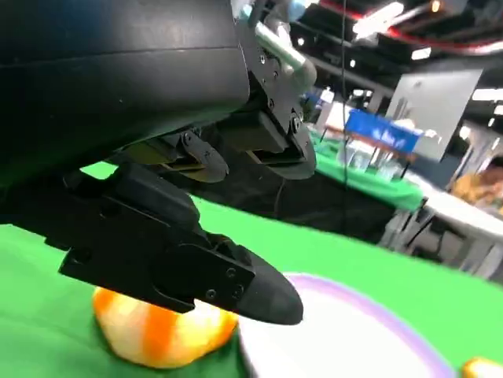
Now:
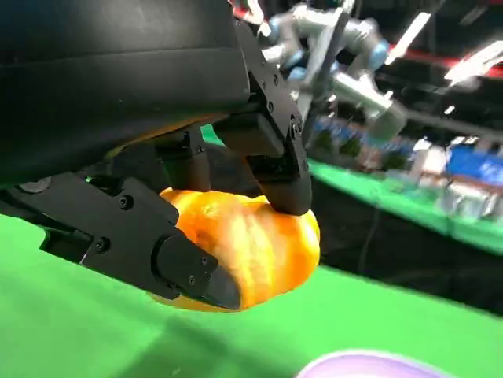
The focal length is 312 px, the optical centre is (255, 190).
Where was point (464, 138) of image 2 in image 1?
[361, 92]
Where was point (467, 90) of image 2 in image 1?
[369, 44]
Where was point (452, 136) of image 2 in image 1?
[352, 88]
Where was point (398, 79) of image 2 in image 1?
[312, 27]
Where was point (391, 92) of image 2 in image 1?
[303, 39]
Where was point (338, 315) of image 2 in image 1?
[264, 252]
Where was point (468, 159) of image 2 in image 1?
[362, 119]
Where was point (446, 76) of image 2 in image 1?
[352, 29]
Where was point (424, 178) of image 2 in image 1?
[328, 131]
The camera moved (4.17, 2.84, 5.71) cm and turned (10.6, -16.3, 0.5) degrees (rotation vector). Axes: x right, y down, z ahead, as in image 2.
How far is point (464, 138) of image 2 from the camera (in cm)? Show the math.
Same point in image 1: (361, 92)
Lens distortion: small
Corrected for the turn = (361, 92) rotated by (-10.6, 16.3, -0.5) degrees = (466, 142)
Disparity in y = 142 - 138 = 4 px, too small to triangulate
Depth by eye ~ 508.4 cm
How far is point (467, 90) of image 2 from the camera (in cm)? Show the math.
Same point in image 1: (369, 44)
Lens distortion: small
Corrected for the turn = (369, 44) rotated by (-10.6, 16.3, -0.5) degrees = (470, 92)
Disparity in x = 470 - 467 = 3 px, too small to triangulate
Depth by eye ~ 496.7 cm
